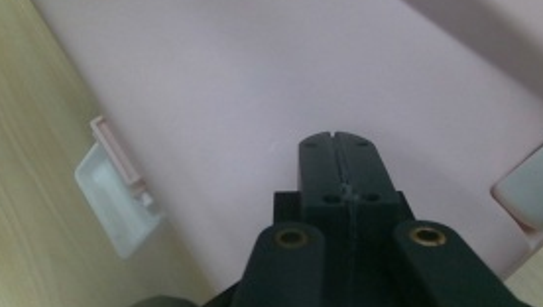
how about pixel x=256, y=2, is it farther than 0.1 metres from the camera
Yes
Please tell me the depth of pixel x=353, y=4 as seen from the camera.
0.126 metres
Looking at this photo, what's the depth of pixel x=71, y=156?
0.300 metres
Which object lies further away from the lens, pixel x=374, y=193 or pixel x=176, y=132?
Pixel x=176, y=132
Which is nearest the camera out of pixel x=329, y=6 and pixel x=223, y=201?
Pixel x=223, y=201
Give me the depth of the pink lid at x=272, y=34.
0.130 metres
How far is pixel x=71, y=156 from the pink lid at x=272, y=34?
0.221 metres
